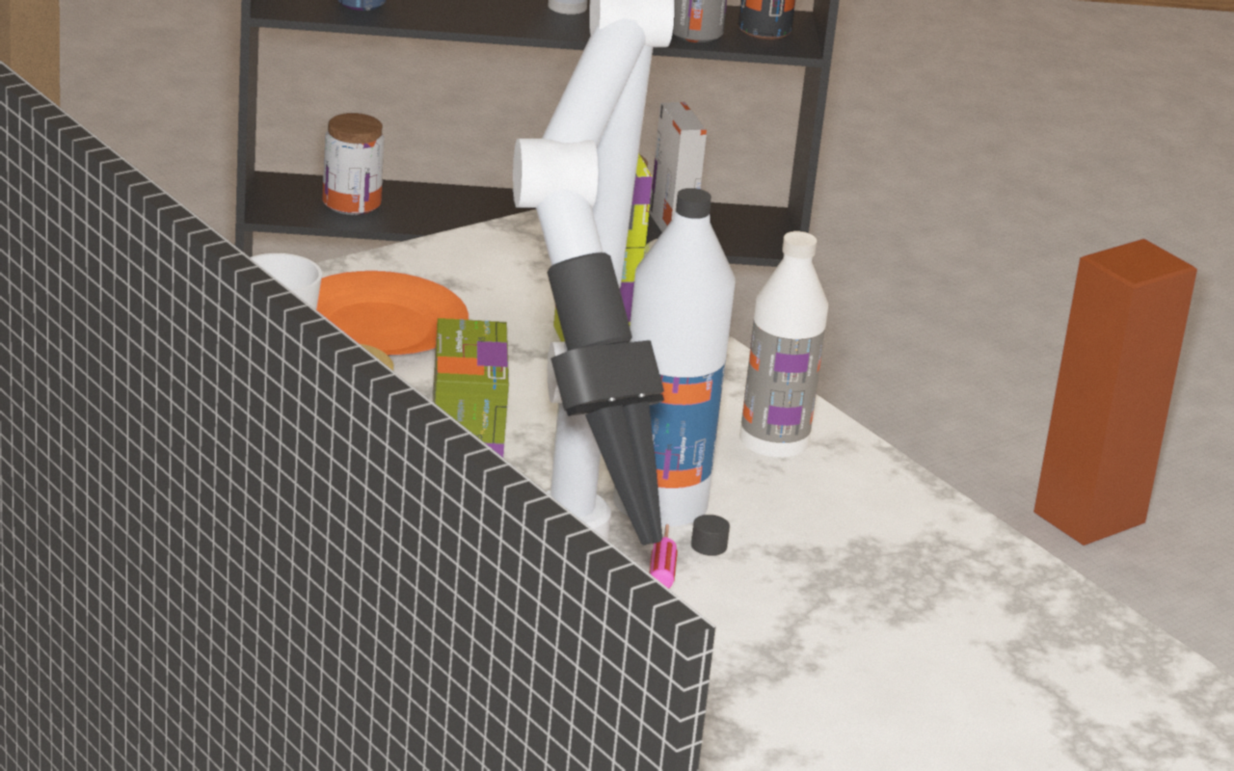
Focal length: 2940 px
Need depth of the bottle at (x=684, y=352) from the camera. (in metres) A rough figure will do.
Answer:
Estimated at 2.6 m.
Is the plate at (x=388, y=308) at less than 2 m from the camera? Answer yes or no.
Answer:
no
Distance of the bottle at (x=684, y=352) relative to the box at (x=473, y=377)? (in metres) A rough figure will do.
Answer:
Estimated: 0.2 m.
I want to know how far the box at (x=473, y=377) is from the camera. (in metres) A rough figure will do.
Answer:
2.7 m from the camera.
